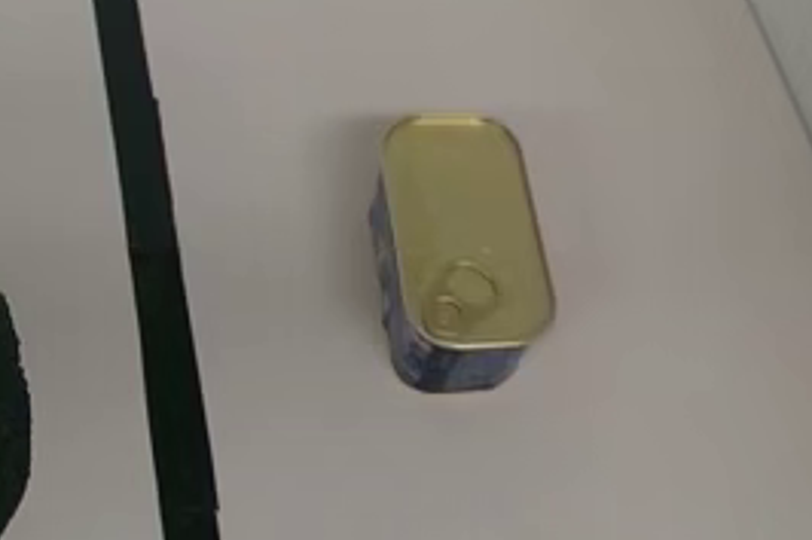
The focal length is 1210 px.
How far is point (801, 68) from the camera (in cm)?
58.8
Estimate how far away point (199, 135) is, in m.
0.49
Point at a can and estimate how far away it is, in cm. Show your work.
Pixel: (453, 230)
Opposite edges: (440, 114), (479, 389)
Size in pixels = √((479 - 440)² + (389 - 114)²) = 278 px
Actual size ≈ 10.7 cm
Distance from the camera = focal length · actual size / size in pixels = 1210 · 10.7 / 278 = 46.6 cm
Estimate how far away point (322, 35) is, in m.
0.54
